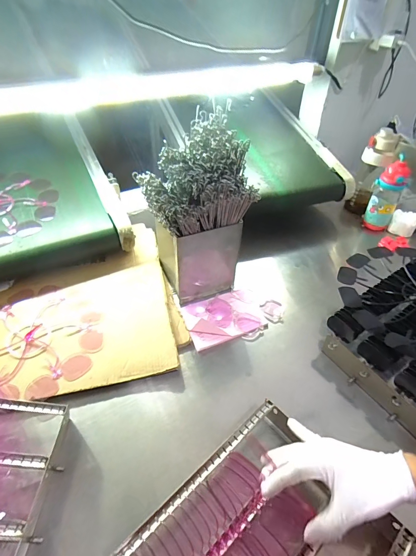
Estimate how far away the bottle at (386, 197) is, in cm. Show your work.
Endpoints: (403, 154), (370, 230)
Physical span ≈ 25.0 cm
Apparent span = √((403 - 370)² + (230 - 154)²) = 83 px
Focal length ≈ 310 px
Depth = focal length × physical span / apparent span = 310 × 25.0 / 83 = 93.4 cm
